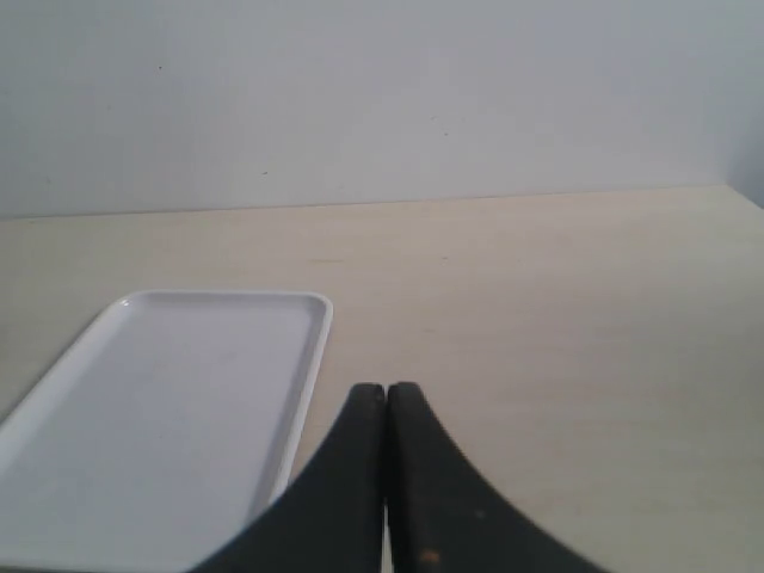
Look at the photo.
What's the left-right and up-down distance between where the gripper is pointing and the white tray @ (152, 442), in centimeters? Round it.
14 cm to the left, 17 cm down
The white tray @ (152, 442) — how far ahead of the fingertips along the approach axis, in centimeters? Round it.
around 22 cm
